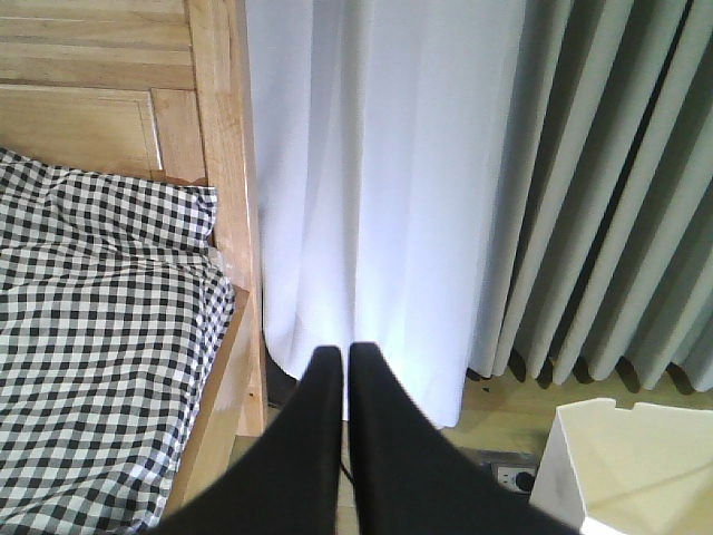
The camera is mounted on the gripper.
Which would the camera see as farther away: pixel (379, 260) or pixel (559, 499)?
pixel (379, 260)
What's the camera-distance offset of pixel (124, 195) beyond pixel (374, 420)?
73.6 cm
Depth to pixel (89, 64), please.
75.9 cm
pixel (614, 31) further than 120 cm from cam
no
